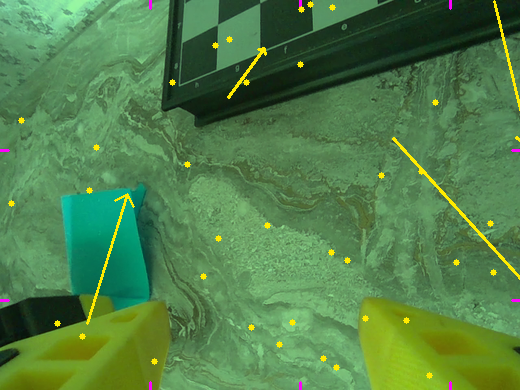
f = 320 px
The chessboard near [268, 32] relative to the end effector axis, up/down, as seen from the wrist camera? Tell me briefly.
Go 81mm up.
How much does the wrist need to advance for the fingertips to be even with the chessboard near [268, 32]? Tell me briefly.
178mm more.
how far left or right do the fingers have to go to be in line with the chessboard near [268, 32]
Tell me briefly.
I'd say 5mm to the right.
